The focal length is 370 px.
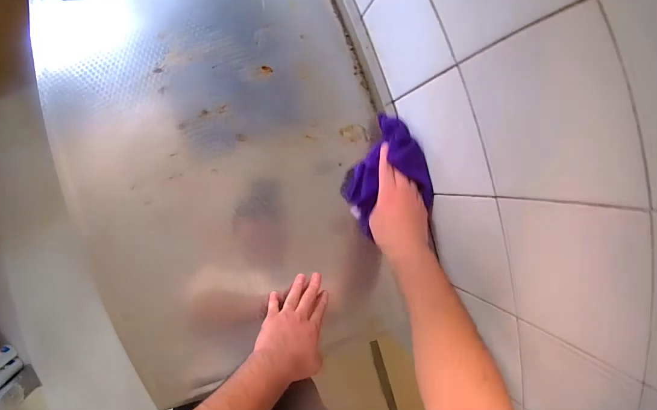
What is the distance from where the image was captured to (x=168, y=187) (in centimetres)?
54.5

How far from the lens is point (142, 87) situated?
52.9cm

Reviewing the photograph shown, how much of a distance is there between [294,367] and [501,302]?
0.923 feet

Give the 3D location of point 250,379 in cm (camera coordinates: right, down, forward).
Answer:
(-9.1, 20.1, 39.0)

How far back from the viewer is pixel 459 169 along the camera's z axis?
44.0 cm

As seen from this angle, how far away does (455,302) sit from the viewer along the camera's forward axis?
1.422ft

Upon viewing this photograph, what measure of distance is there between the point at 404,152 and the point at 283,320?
0.294 m

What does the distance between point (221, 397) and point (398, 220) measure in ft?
1.059

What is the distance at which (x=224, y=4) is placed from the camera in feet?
1.791

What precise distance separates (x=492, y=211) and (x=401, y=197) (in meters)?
0.149

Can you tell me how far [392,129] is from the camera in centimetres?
54.2

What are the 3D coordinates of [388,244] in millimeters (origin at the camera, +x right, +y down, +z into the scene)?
(83, 54, 503)

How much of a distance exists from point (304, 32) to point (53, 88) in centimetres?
44.9

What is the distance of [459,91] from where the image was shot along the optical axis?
0.385 metres

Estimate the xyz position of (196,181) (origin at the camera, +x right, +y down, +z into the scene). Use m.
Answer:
(-0.210, -0.041, 0.569)

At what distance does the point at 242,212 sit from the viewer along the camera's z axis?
1.080 metres

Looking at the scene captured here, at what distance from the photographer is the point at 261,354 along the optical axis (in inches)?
17.52
